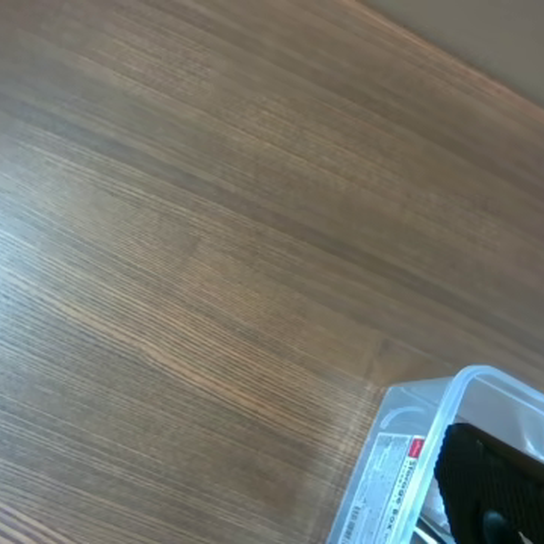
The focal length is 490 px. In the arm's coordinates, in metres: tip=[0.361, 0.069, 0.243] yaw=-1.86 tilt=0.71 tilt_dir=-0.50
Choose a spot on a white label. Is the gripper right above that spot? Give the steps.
White label: pixel (393, 458)
Going straight down, the gripper lands at: (143, 409)
Gap right in the picture ≈ 0.153 m
Gap up in the picture ≈ -0.029 m
Picture right, in the arm's axes = (cos(yaw), sin(yaw)) = (cos(-1.86), sin(-1.86)) = (-0.285, -0.958)
Picture up, in the arm's axes = (-sin(yaw), cos(yaw)) = (0.958, -0.285)
Move = gap right × picture right + gap up × picture up = 0.153 × (-0.285, -0.958) + (-0.029) × (0.958, -0.285) = (-0.071, -0.138) m
Target = tip + move = (0.361, 0.069) + (-0.071, -0.138) = (0.290, -0.069) m
Length of the move = √((-0.071)² + (-0.138)²) = 0.155 m
Lined up (within 0.02 m)? 0.155 ≥ 0.02, so no
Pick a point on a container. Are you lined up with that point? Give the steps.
Container: pixel (399, 496)
Going straight down, the gripper lands at: (143, 409)
Gap right in the picture ≈ 0.143 m
Gap up in the picture ≈ -0.046 m
Picture right, in the arm's axes = (cos(yaw), sin(yaw)) = (cos(-1.86), sin(-1.86)) = (-0.285, -0.958)
Picture up, in the arm's axes = (-sin(yaw), cos(yaw)) = (0.958, -0.285)
Move = gap right × picture right + gap up × picture up = 0.143 × (-0.285, -0.958) + (-0.046) × (0.958, -0.285) = (-0.085, -0.124) m
Target = tip + move = (0.361, 0.069) + (-0.085, -0.124) = (0.276, -0.055) m
Length of the move = √((-0.085)² + (-0.124)²) = 0.150 m
Lined up (within 0.02 m)? 0.150 ≥ 0.02, so no
